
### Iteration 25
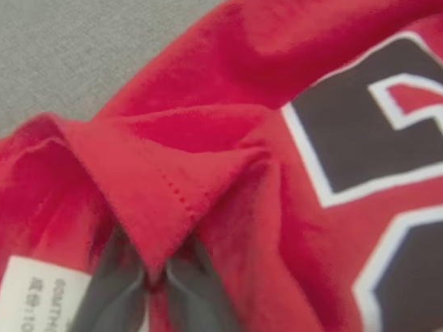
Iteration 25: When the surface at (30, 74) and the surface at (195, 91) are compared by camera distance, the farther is the surface at (30, 74).
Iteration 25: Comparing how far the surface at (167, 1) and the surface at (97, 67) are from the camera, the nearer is the surface at (97, 67).

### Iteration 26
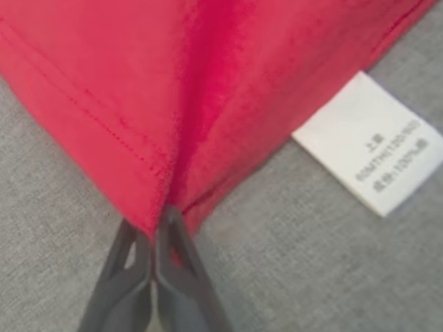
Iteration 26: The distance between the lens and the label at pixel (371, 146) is 11.0 centimetres.

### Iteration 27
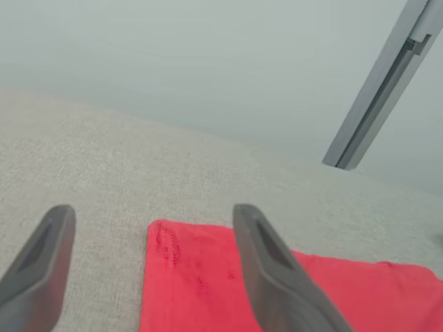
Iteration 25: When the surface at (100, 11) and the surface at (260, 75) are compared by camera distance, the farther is the surface at (100, 11).
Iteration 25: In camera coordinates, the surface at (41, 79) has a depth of 14.9 centimetres.
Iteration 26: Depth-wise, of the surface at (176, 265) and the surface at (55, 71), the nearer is the surface at (176, 265).
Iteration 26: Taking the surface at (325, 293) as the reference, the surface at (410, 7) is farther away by 2.1 centimetres.
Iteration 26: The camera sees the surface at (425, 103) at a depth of 11.4 centimetres.
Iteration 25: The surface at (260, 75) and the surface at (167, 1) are 7.7 centimetres apart.
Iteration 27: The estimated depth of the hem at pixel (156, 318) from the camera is 20.8 centimetres.
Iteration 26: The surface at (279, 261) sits 10.4 centimetres from the camera.
